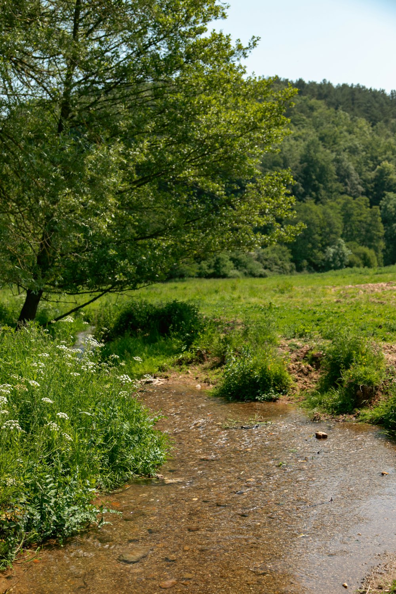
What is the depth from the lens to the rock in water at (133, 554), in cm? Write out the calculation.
Edge pixels: (117, 558), (149, 549)
Real size across the line of sight ≈ 26.5 cm
Size in the image = √((149 - 117)² + (558 - 549)²) = 33 px
Focal length ≈ 530 px
Distance from the camera = focal length × real size / size in the image = 530 × 26.5 / 33 = 425.6 cm
